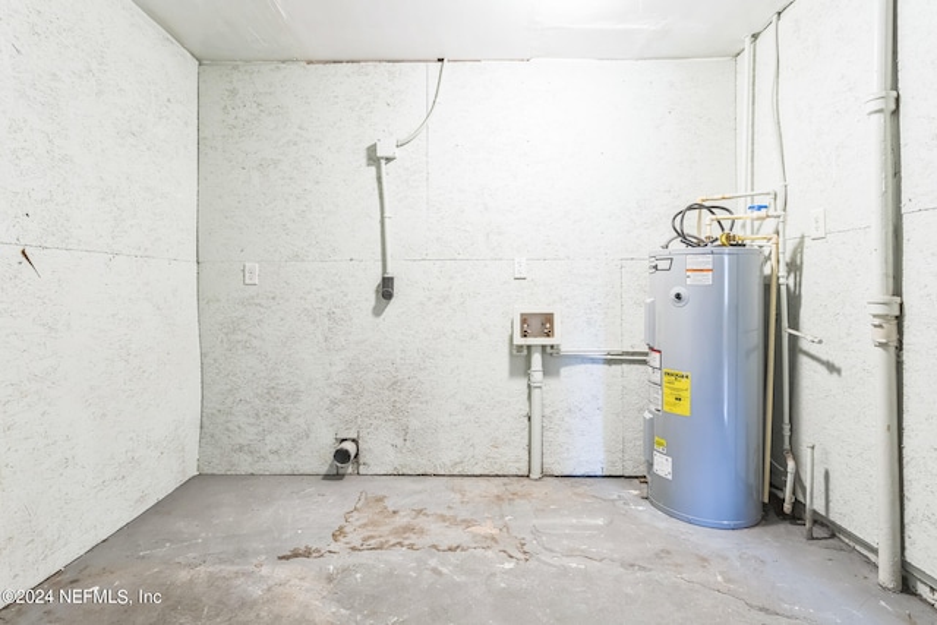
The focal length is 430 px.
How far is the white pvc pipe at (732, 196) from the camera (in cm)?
201.4
